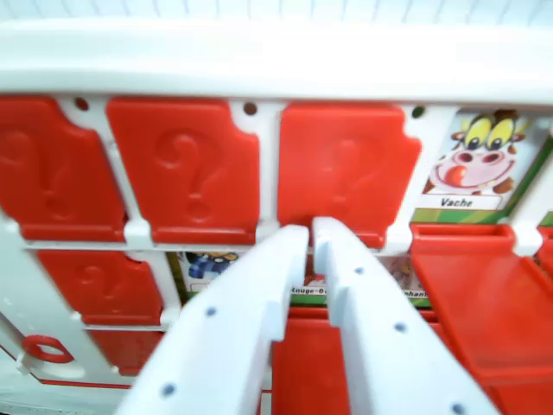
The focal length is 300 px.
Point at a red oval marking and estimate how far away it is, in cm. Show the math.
Pixel: (47, 348)
Edges: (23, 343), (70, 354)
Span in pixels = sqrt((70 - 23)^2 + (354 - 343)^2) = 48 px
Real span: about 1.7 cm
Distance = focal length * real span / span in pixels = 300 * 1.7 / 48 = 10.6 cm
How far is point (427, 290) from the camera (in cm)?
6.3
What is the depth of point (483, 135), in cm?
6.3
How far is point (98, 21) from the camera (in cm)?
4.8
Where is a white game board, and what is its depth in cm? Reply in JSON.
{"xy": [259, 60], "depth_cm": 4.8}
